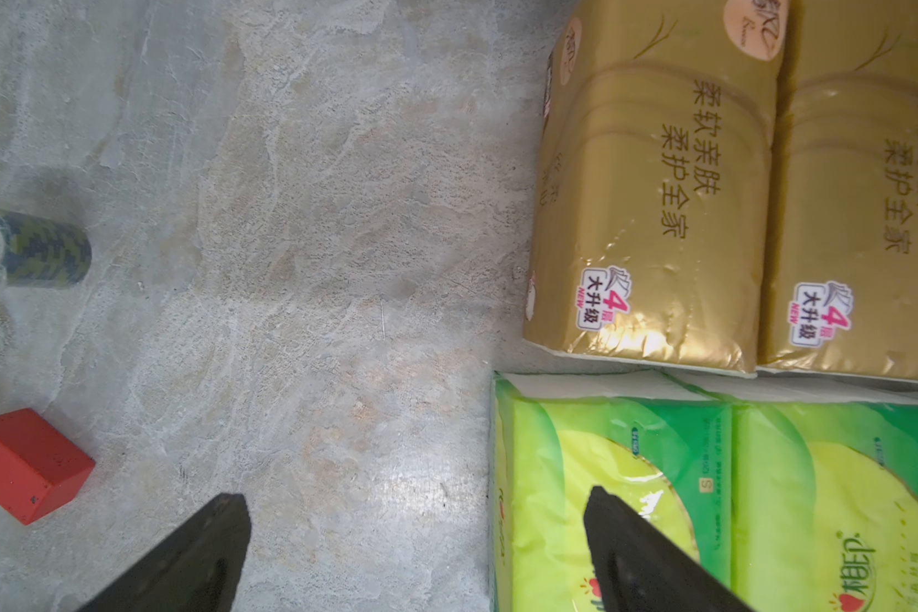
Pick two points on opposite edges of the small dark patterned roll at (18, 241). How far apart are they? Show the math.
True size ≈ 3.7 cm
Edge pixels: (14, 285), (21, 213)
Size in the image = √((21 − 14)² + (285 − 213)²) = 72 px
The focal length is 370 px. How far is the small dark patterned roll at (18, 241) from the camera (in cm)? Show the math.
Distance from the camera = focal length × true size ÷ size in the image = 370 × 3.7 ÷ 72 = 19.0 cm
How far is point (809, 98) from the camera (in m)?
0.160
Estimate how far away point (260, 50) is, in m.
0.227
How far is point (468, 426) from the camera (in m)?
0.223
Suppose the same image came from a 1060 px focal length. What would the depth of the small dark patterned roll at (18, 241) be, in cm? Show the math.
Distance from the camera = focal length × true size ÷ size in the image = 1060 × 3.7 ÷ 72 = 54.5 cm
